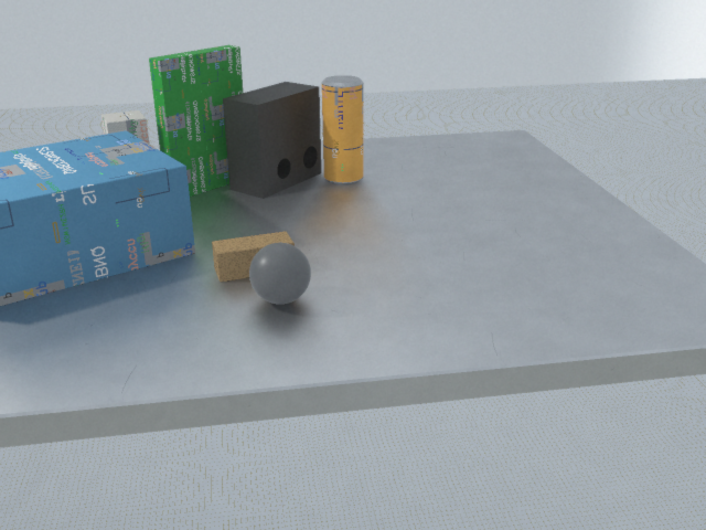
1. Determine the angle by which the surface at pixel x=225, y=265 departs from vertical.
approximately 0°
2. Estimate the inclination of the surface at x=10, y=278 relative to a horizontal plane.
approximately 90°
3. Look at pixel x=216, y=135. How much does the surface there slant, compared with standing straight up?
approximately 0°
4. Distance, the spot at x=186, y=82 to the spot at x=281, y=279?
approximately 36.0 centimetres
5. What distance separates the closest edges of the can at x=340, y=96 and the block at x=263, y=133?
approximately 1.3 centimetres
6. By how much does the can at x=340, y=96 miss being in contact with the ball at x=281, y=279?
approximately 29.3 centimetres
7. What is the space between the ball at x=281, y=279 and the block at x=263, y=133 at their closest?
approximately 24.7 centimetres
